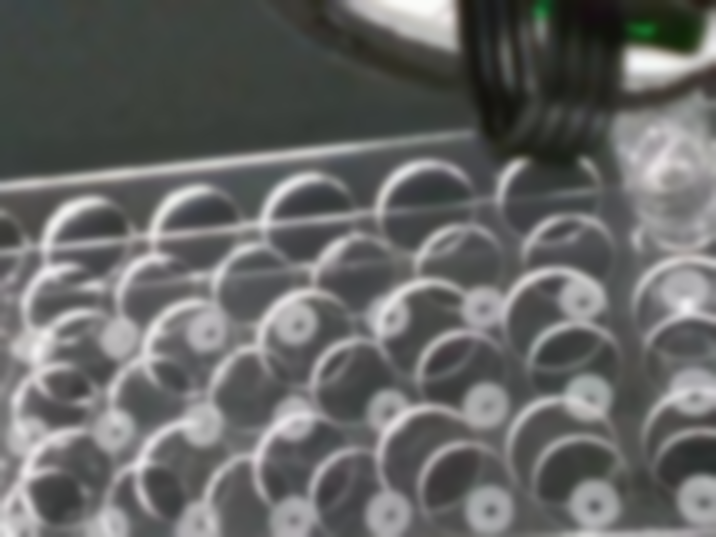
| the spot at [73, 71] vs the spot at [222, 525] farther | the spot at [73, 71] |
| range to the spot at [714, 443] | 27.0 centimeters |
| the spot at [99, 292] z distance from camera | 31.4 centimeters |
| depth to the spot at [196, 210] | 29.0 centimeters |
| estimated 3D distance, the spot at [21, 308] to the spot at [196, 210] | 6.2 centimeters |
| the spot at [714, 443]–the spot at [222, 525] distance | 11.8 centimeters |
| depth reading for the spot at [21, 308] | 31.9 centimeters |
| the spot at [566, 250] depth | 28.9 centimeters |
